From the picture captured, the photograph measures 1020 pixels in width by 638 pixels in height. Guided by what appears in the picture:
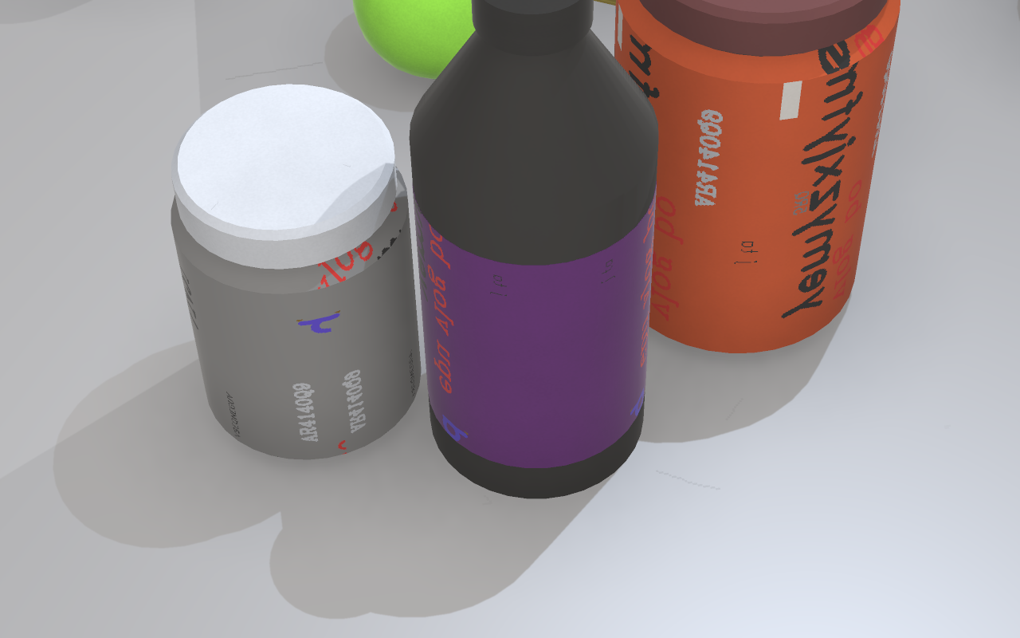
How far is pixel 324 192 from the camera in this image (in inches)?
20.97

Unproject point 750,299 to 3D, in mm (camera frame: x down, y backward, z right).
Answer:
(-6, -597, 72)

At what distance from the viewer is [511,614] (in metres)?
0.561

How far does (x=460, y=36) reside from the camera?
2.215 ft

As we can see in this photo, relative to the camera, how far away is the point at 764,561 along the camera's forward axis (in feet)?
1.874

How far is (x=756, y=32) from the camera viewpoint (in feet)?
1.716

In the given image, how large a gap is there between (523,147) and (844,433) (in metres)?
0.165

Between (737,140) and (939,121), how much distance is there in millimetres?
168

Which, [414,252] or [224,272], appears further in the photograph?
[414,252]

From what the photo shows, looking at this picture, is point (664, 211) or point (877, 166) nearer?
point (664, 211)

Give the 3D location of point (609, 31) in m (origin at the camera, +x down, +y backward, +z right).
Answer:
(-0.105, -0.726, 0.036)

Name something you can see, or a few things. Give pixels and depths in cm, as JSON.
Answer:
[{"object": "bottle", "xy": [535, 250], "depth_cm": 50.7}]

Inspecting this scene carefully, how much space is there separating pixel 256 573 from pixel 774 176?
18.6 centimetres

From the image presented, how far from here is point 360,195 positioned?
532 mm

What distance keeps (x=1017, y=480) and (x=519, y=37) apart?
218mm

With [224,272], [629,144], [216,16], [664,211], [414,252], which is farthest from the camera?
[216,16]

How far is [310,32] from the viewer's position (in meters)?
0.728

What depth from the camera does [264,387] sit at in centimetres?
56.8
